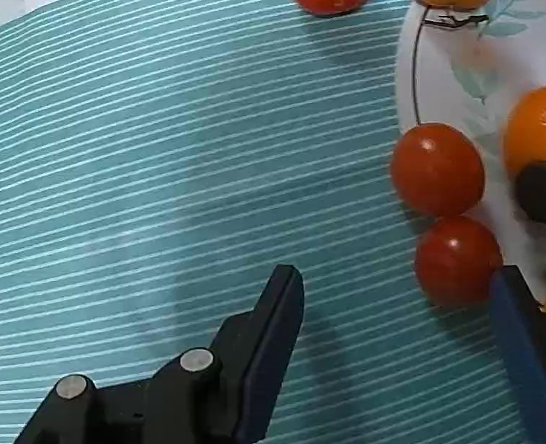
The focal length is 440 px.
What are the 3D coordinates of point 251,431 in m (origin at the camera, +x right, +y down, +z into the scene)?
(-0.006, 0.038, 0.074)

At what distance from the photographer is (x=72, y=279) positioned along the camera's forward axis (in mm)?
147

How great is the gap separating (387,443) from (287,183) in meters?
0.092

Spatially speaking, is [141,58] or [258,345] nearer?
[258,345]

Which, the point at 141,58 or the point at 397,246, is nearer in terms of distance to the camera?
the point at 397,246

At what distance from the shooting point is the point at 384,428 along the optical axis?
130 millimetres

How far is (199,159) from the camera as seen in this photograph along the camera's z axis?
151mm

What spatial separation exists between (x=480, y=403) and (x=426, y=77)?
11.9 cm

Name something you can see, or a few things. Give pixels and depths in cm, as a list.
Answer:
- tomato (456, 259): 11.5 cm

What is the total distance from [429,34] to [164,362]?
0.506ft

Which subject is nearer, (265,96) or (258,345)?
(258,345)

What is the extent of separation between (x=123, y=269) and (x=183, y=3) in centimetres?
10.6

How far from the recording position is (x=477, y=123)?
14.5 centimetres

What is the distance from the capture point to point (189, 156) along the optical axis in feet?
0.497

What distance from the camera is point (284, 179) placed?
0.484 ft

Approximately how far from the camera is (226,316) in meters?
0.141

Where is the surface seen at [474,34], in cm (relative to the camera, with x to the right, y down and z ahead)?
(7.8, -7.5, 15.2)

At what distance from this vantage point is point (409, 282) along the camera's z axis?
0.452 feet
